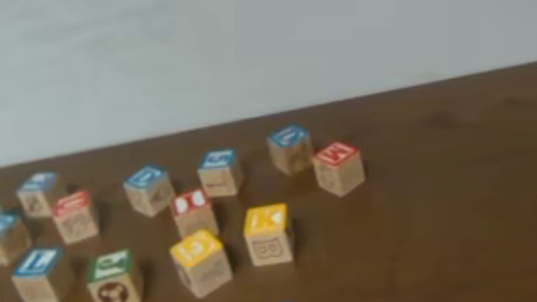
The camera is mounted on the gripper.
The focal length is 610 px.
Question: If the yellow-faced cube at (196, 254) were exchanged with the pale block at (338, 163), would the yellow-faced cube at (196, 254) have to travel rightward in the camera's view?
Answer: yes

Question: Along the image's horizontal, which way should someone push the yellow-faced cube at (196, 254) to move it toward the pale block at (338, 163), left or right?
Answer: right

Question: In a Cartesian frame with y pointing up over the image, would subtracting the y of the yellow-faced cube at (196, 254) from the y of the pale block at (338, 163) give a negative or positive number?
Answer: positive

